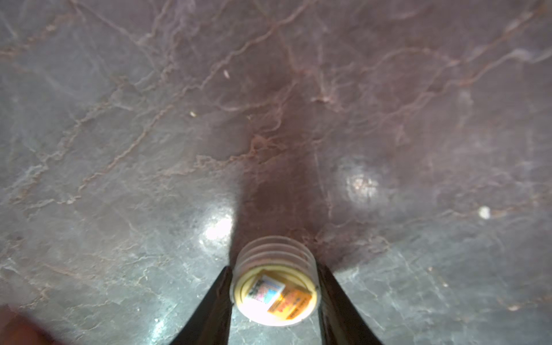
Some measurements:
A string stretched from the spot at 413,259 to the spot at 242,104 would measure 10.1 cm.
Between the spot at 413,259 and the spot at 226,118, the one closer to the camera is the spot at 226,118.
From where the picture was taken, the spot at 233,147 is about 7.5 cm away.
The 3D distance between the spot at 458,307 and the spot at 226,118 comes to 14.6 cm.
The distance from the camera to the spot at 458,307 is 10.1 cm.
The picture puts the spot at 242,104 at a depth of 6.9 cm.
